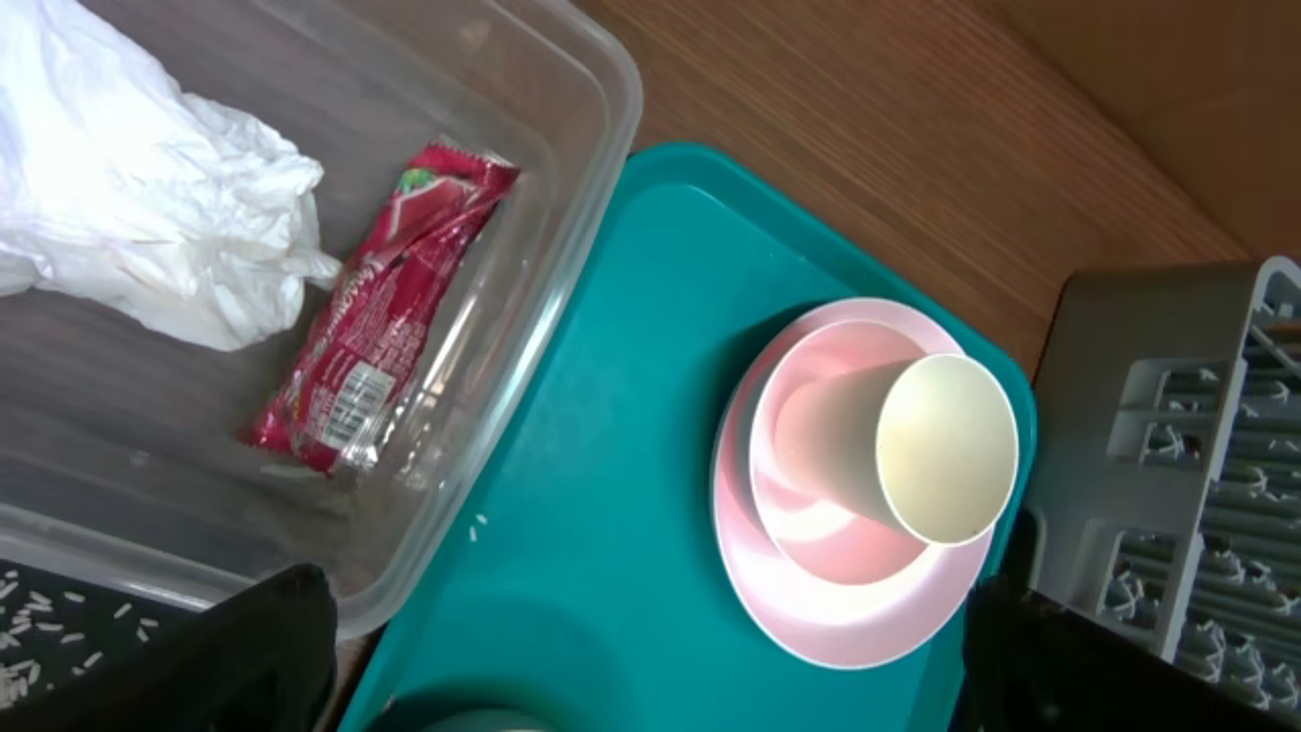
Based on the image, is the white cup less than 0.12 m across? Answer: yes
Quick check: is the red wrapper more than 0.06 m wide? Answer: no
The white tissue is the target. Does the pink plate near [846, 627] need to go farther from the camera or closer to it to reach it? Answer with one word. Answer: closer
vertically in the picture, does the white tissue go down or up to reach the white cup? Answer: down
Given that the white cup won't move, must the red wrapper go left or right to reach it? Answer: right
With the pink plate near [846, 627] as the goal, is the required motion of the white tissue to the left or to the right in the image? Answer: right
